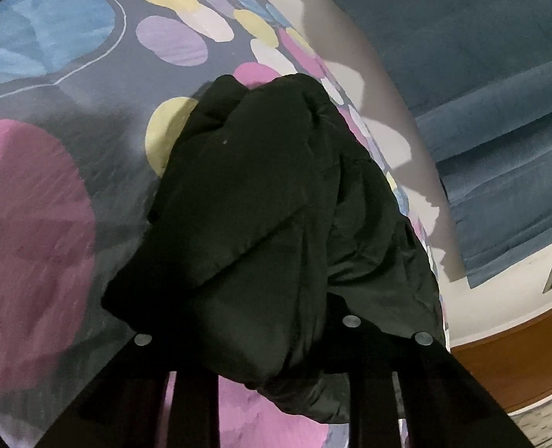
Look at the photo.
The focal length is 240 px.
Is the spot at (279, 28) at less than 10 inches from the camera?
no

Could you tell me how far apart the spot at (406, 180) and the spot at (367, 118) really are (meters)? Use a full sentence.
The actual distance between the spot at (406, 180) and the spot at (367, 118) is close to 0.284 meters.

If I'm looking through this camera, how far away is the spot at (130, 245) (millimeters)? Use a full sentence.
In this image, the depth of the spot at (130, 245) is roughly 95 millimeters.

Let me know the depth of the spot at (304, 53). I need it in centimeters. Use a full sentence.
Measured from the camera, the spot at (304, 53) is 41.9 centimeters away.

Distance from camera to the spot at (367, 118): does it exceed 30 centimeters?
yes

